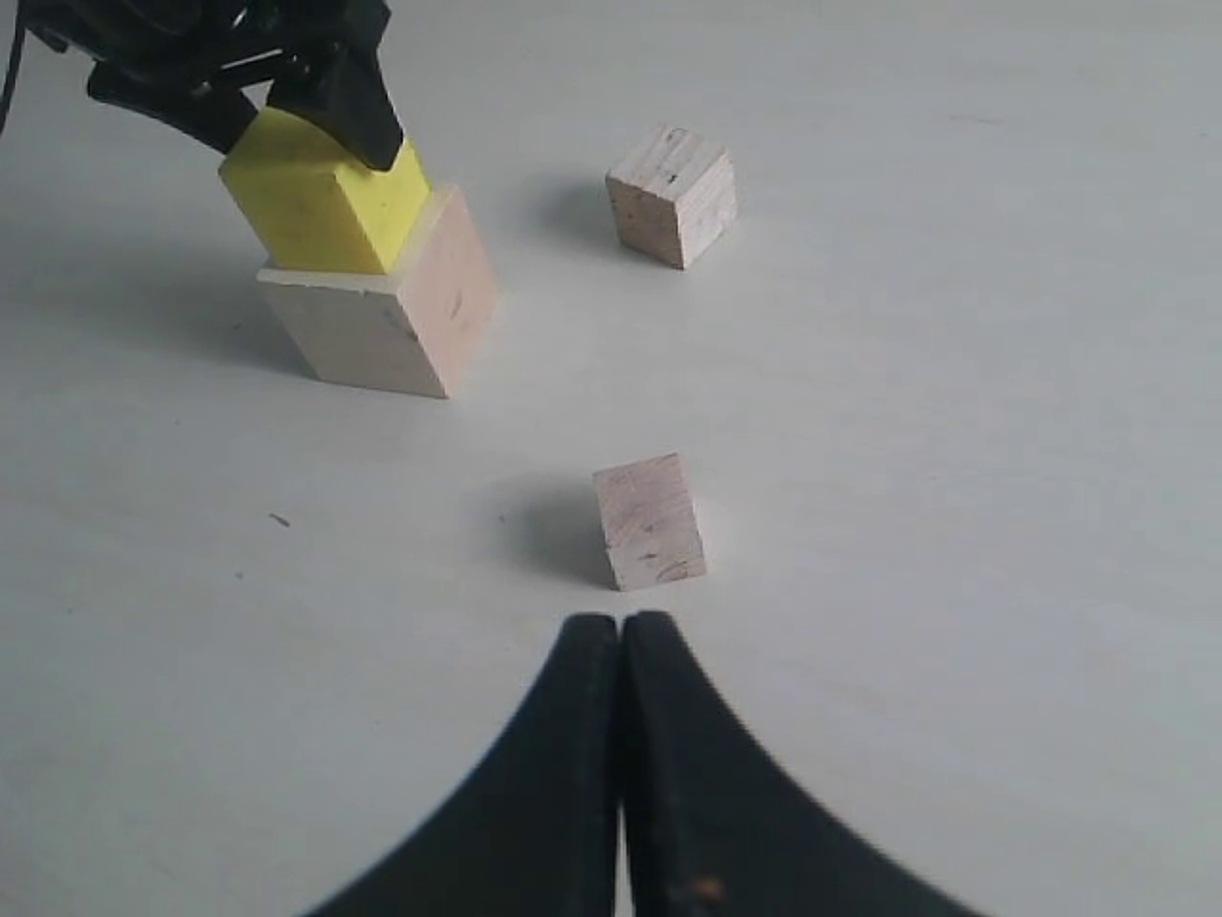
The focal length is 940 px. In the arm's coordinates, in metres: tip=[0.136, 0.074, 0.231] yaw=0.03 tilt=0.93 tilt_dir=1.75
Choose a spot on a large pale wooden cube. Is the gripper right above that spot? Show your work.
Large pale wooden cube: at (401, 329)
Going straight down, the gripper lands at: (734, 901)
Offset right in the image ≈ -0.143 m
Offset up in the image ≈ 0.246 m
Image right, in the arm's axes = (cos(yaw), sin(yaw)) = (cos(0.03), sin(0.03)) = (1.000, 0.030)
Image up, in the arm's axes = (-sin(yaw), cos(yaw)) = (-0.030, 1.000)
Move = offset right × image right + offset up × image up = -0.143 × (1.000, 0.030) + 0.246 × (-0.030, 1.000) = (-0.150, 0.242) m
Target = tip + move = (0.136, 0.074) + (-0.150, 0.242) = (-0.014, 0.316) m
Length of the move = √((-0.150)² + 0.242²) = 0.285 m
Lined up (within 0.02 m)? 0.285 ≥ 0.02, so no
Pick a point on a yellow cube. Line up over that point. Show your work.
Yellow cube: at (316, 205)
Going straight down, the gripper lands at: (734, 901)
Offset right in the image ≈ -0.160 m
Offset up in the image ≈ 0.267 m
Image right, in the arm's axes = (cos(yaw), sin(yaw)) = (cos(0.03), sin(0.03)) = (1.000, 0.030)
Image up, in the arm's axes = (-sin(yaw), cos(yaw)) = (-0.030, 1.000)
Move = offset right × image right + offset up × image up = -0.160 × (1.000, 0.030) + 0.267 × (-0.030, 1.000) = (-0.168, 0.262) m
Target = tip + move = (0.136, 0.074) + (-0.168, 0.262) = (-0.032, 0.336) m
Length of the move = √((-0.168)² + 0.262²) = 0.311 m
Lined up before moving (within 0.02 m)? 0.311 ≥ 0.02, so no
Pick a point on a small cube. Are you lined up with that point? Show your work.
Small cube: at (673, 190)
Going straight down, the gripper lands at: (734, 901)
Offset right in the image ≈ -0.008 m
Offset up in the image ≈ 0.328 m
Image right, in the arm's axes = (cos(yaw), sin(yaw)) = (cos(0.03), sin(0.03)) = (1.000, 0.030)
Image up, in the arm's axes = (-sin(yaw), cos(yaw)) = (-0.030, 1.000)
Move = offset right × image right + offset up × image up = -0.008 × (1.000, 0.030) + 0.328 × (-0.030, 1.000) = (-0.018, 0.328) m
Target = tip + move = (0.136, 0.074) + (-0.018, 0.328) = (0.118, 0.402) m
Length of the move = √((-0.018)² + 0.328²) = 0.328 m
Lined up (within 0.02 m)? 0.328 ≥ 0.02, so no
